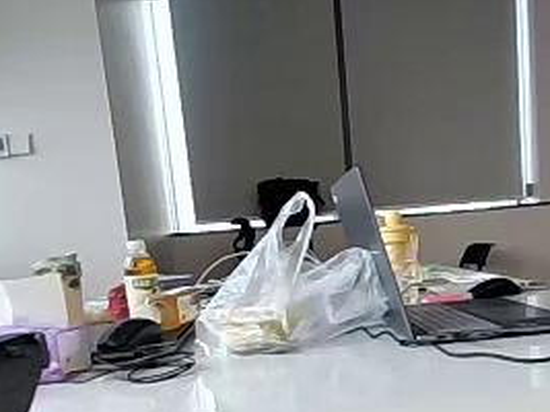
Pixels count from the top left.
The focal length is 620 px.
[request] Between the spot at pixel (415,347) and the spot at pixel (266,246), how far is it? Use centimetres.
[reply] 24.9 centimeters.
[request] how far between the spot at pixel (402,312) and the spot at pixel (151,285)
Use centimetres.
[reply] 47.7 centimeters.
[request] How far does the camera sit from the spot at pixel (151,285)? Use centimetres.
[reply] 110.7 centimeters.
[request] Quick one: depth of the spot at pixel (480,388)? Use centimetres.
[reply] 56.7 centimeters.
